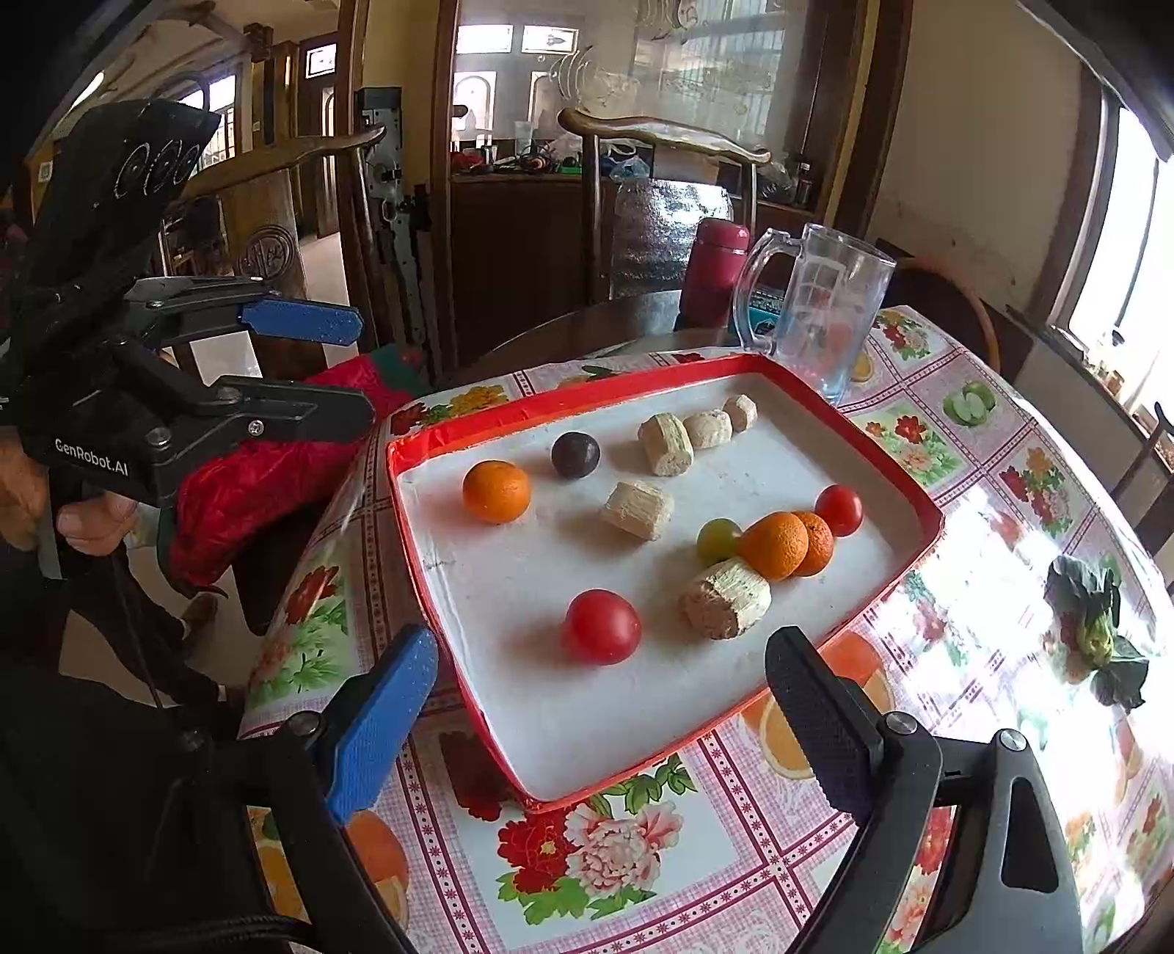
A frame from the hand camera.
The estimated width of the orange at x=495, y=492 is 0.034 m.
The image puts the orange at x=495, y=492 at a depth of 0.218 m.
The red tomato at x=601, y=627 is roughly 0.032 m across.
